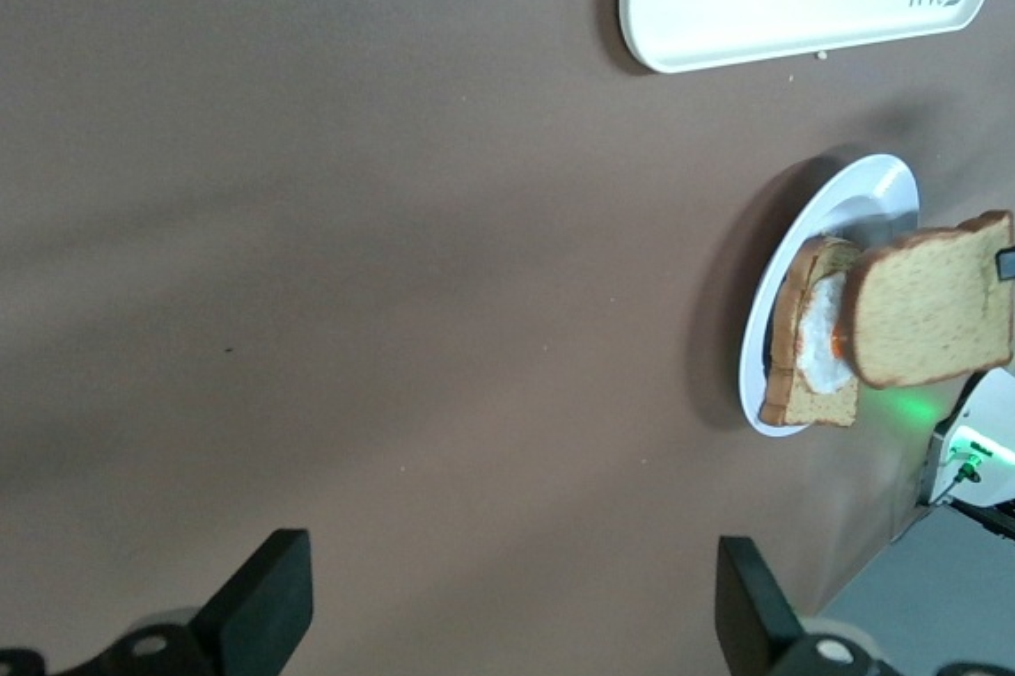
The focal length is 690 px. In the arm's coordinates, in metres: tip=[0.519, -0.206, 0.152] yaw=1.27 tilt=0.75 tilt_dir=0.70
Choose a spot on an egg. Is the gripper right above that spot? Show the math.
Egg: pixel (820, 362)
Spot straight below the gripper: (289, 333)
Error right in the picture ≈ 0.343 m
Error up in the picture ≈ -0.127 m
Picture right, in the arm's axes = (cos(yaw), sin(yaw)) = (cos(1.27), sin(1.27)) = (0.296, 0.955)
Picture up, in the arm's axes = (-sin(yaw), cos(yaw)) = (-0.955, 0.296)
Move = error right × picture right + error up × picture up = 0.343 × (0.296, 0.955) + (-0.127) × (-0.955, 0.296) = (0.223, 0.290) m
New position = tip + move = (0.519, -0.206) + (0.223, 0.290) = (0.742, 0.084) m
Length of the move = √(0.223² + 0.290²) = 0.366 m
Lined up (within 0.02 m)? 0.366 ≥ 0.02, so no
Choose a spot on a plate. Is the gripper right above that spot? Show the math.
Plate: pixel (866, 206)
Spot straight below the gripper: (289, 333)
Error right in the picture ≈ 0.409 m
Error up in the picture ≈ -0.030 m (measured parallel to the ground, though from here the point appears above the landing spot)
Picture right, in the arm's axes = (cos(yaw), sin(yaw)) = (cos(1.27), sin(1.27)) = (0.296, 0.955)
Picture up, in the arm's axes = (-sin(yaw), cos(yaw)) = (-0.955, 0.296)
Move = error right × picture right + error up × picture up = 0.409 × (0.296, 0.955) + (-0.030) × (-0.955, 0.296) = (0.150, 0.382) m
New position = tip + move = (0.519, -0.206) + (0.150, 0.382) = (0.669, 0.176) m
Length of the move = √(0.150² + 0.382²) = 0.410 m
Lined up (within 0.02 m)? 0.410 ≥ 0.02, so no
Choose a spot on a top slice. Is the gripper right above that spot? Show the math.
Top slice: pixel (927, 304)
Spot straight below the gripper: (289, 333)
Error right in the picture ≈ 0.405 m
Error up in the picture ≈ -0.086 m (measured parallel to the ground, though from here the point appears above the landing spot)
Picture right, in the arm's axes = (cos(yaw), sin(yaw)) = (cos(1.27), sin(1.27)) = (0.296, 0.955)
Picture up, in the arm's axes = (-sin(yaw), cos(yaw)) = (-0.955, 0.296)
Move = error right × picture right + error up × picture up = 0.405 × (0.296, 0.955) + (-0.086) × (-0.955, 0.296) = (0.202, 0.361) m
New position = tip + move = (0.519, -0.206) + (0.202, 0.361) = (0.721, 0.155) m
Length of the move = √(0.202² + 0.361²) = 0.414 m
Lined up (within 0.02 m)? 0.414 ≥ 0.02, so no
